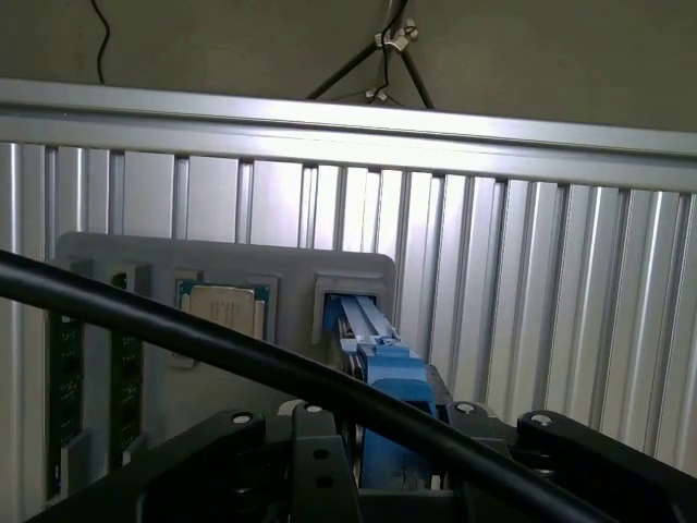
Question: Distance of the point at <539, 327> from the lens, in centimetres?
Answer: Roughly 27.9 centimetres

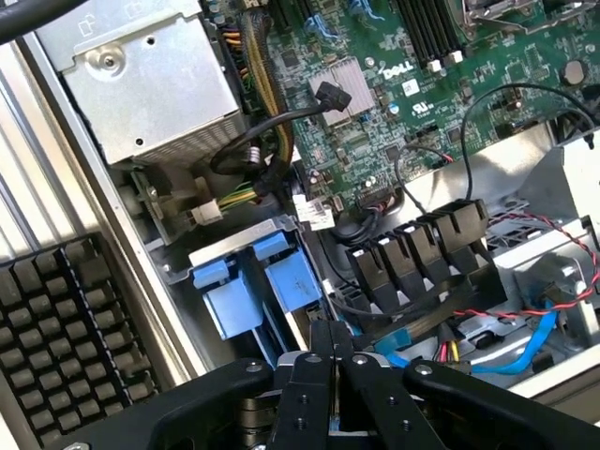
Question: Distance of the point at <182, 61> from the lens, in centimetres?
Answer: Roughly 15.9 centimetres

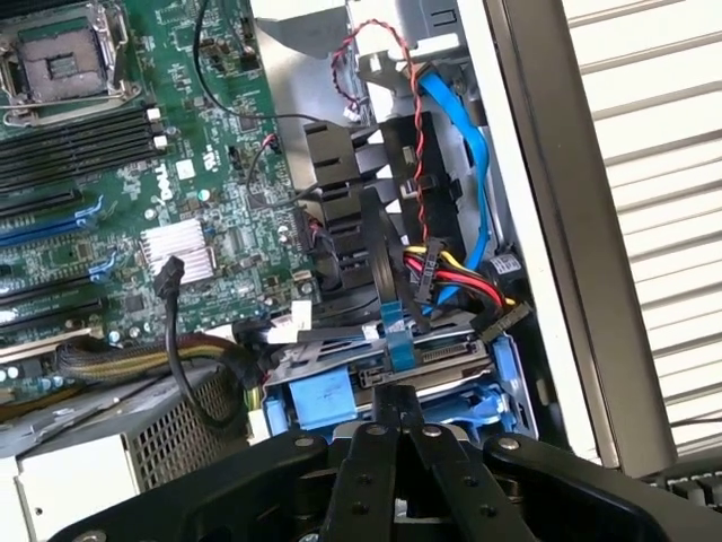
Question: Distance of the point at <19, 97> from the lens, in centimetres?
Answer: Roughly 32.8 centimetres

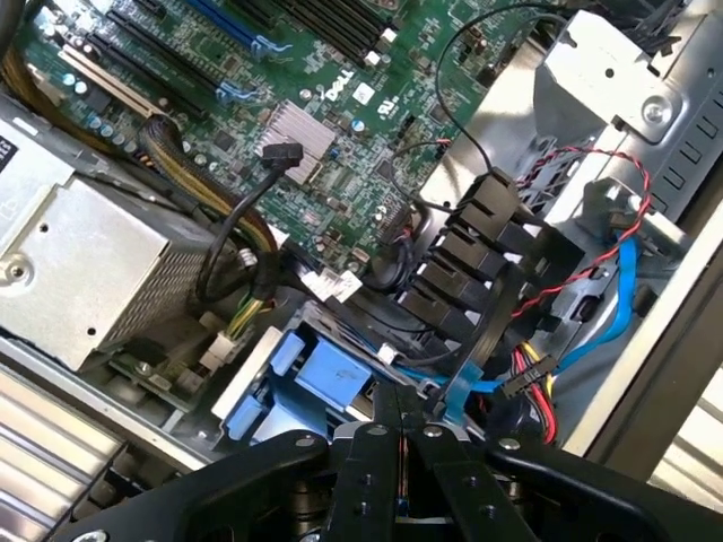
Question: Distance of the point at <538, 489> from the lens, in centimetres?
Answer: Roughly 9.6 centimetres

